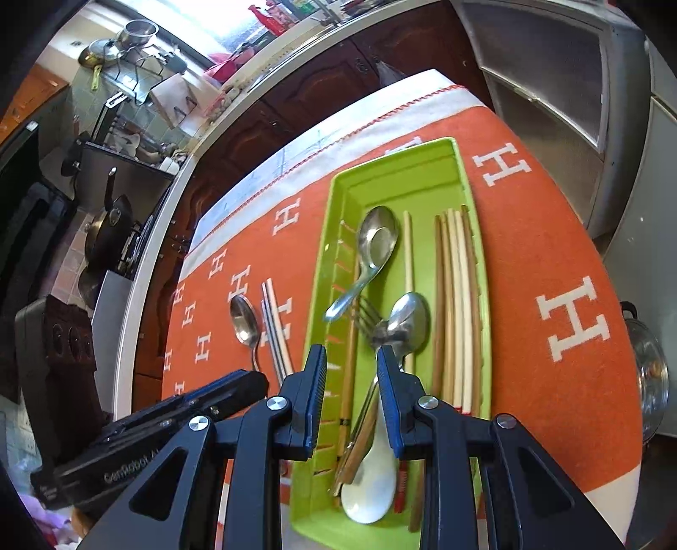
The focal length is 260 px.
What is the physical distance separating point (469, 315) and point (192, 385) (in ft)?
1.283

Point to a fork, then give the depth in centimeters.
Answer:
[368,313], 19.7 centimeters

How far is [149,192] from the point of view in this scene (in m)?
0.775

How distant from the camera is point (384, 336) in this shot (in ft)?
0.579

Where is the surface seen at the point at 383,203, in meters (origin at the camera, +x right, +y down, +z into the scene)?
(0.033, -0.085, 0.242)

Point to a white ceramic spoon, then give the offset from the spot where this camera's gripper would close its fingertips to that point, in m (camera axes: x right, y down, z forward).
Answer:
[372, 487], offset (0.014, 0.093, 0.005)

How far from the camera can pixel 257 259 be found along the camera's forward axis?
0.335 meters

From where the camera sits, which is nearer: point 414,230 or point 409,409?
point 409,409

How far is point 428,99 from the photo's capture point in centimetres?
27.4

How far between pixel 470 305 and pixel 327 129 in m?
0.389

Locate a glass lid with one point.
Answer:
(652, 372)

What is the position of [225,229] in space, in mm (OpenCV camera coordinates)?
(-238, -117, 446)

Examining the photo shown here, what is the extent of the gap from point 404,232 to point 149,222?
0.930 m

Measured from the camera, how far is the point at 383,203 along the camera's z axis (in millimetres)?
241

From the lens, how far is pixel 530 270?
148 mm

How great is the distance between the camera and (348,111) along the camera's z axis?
0.383 metres

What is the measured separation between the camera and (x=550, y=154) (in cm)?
52.9

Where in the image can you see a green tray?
(459, 170)

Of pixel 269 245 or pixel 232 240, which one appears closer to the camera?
pixel 269 245

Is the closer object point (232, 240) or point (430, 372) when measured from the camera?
point (430, 372)

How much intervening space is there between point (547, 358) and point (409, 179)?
0.182 m
